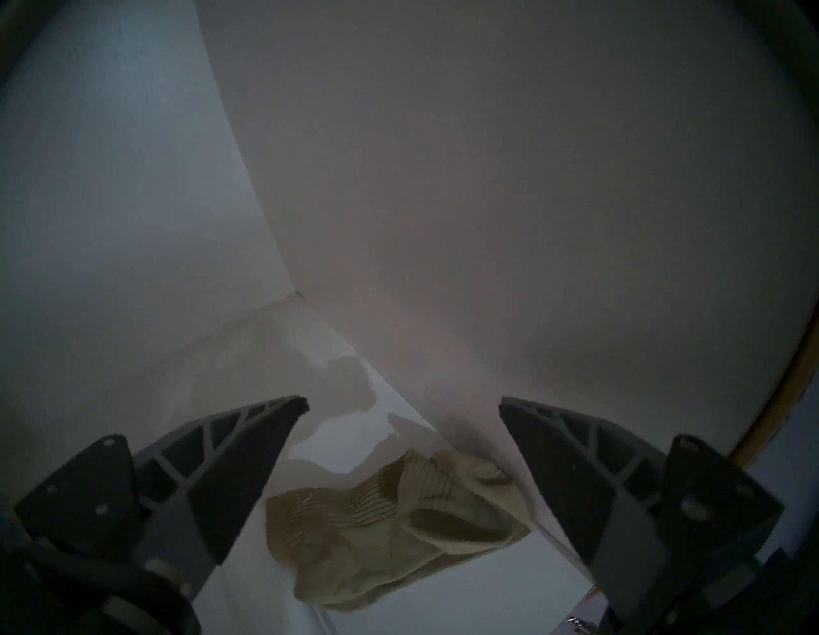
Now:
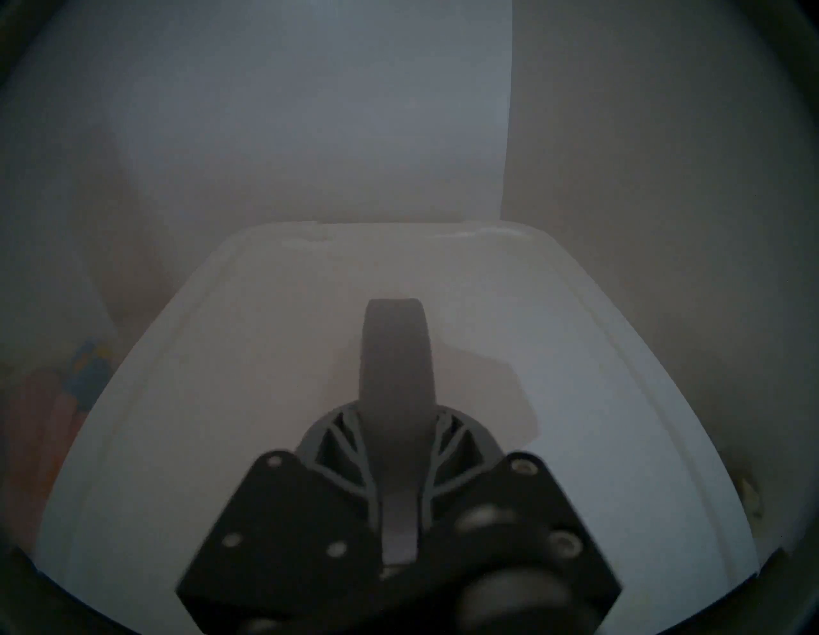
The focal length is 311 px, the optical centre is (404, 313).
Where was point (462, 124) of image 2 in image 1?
[209, 206]
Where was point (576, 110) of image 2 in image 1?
[267, 170]
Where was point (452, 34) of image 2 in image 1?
[169, 135]
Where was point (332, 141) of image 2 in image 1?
[98, 260]
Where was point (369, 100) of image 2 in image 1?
[116, 215]
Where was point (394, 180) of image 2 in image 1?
[165, 274]
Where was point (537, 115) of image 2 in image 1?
[259, 180]
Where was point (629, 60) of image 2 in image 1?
[262, 113]
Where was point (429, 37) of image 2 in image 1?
[150, 146]
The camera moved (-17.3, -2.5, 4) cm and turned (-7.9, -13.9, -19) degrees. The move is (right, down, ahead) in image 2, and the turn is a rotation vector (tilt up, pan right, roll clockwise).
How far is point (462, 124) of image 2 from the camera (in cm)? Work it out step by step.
Same point in image 1: (209, 206)
Lens distortion: too large to triangulate
Depth ~ 37.8 cm
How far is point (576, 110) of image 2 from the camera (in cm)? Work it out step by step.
Same point in image 1: (267, 170)
Lens distortion: too large to triangulate
Depth ~ 26.8 cm
